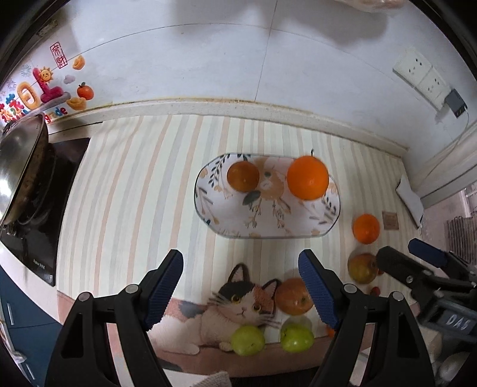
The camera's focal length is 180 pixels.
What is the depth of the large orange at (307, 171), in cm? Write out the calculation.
Physical size ~ 7.5 cm
Opposite edges: (307, 155), (307, 200)
Size in the image = 200 - 155 = 45 px
Depth = focal length * physical size / size in the image = 180 * 7.5 / 45 = 30.0 cm
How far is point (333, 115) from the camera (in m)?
0.372
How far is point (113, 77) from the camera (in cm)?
26.0
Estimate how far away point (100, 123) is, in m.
0.366
